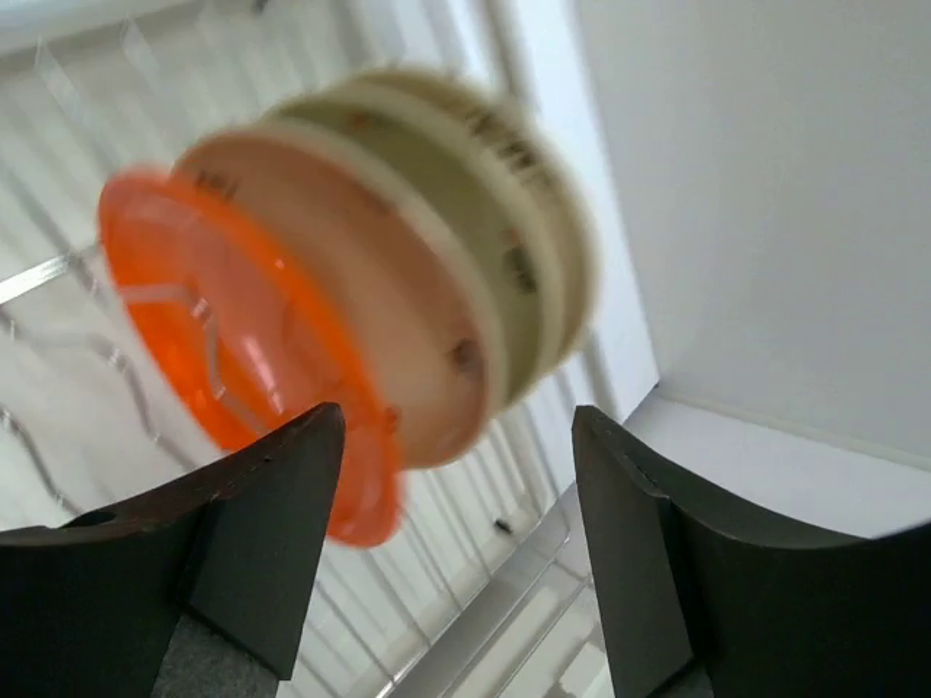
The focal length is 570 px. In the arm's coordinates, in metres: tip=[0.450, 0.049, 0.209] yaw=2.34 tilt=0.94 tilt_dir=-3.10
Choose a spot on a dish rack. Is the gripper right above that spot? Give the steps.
Dish rack: at (108, 87)
Spot straight below the gripper: (222, 323)
Offset right in the picture ~ -0.036 m
Offset up in the picture ~ 0.103 m
Picture right, in the arm's axes = (cos(yaw), sin(yaw)) = (cos(2.34), sin(2.34)) = (-0.696, 0.718)
Picture up, in the arm's axes = (-sin(yaw), cos(yaw)) = (-0.718, -0.696)
Move = offset right * picture right + offset up * picture up = -0.036 * (-0.696, 0.718) + 0.103 * (-0.718, -0.696) = (-0.049, -0.098) m
Target = tip + move = (0.450, 0.049) + (-0.049, -0.098) = (0.401, -0.049) m
Distance to move = sqrt((-0.049)**2 + (-0.098)**2) = 0.110 m
Lined up (within 0.02 m)? 0.110 >= 0.02, so no
